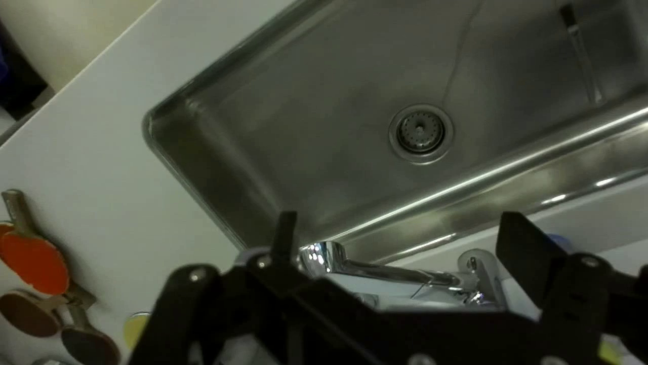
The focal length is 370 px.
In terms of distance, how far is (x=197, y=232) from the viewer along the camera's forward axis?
0.660 m

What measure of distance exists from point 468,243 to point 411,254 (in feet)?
0.331

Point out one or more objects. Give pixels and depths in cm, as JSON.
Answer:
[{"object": "shiny spout", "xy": [387, 272], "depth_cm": 45.1}, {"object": "steel sink", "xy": [314, 152], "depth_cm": 71.6}]

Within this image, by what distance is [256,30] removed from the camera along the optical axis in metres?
0.481

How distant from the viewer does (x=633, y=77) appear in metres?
0.556

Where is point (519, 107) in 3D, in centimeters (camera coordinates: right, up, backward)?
(31.7, 12.6, -61.2)

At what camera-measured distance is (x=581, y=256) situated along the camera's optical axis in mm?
117

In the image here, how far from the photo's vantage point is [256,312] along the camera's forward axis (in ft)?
0.379

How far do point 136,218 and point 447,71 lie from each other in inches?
23.37

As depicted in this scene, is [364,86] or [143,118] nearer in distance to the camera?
[143,118]

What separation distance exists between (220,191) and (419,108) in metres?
0.387

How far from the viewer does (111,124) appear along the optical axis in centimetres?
58.4

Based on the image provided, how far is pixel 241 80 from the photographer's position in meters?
0.659

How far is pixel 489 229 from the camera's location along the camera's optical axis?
0.585m

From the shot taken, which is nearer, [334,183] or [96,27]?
[334,183]

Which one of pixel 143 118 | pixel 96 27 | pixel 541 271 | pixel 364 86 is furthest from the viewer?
pixel 96 27

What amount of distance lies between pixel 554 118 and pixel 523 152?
7.0cm

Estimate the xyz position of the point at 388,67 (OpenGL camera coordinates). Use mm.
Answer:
(102, 194, -616)
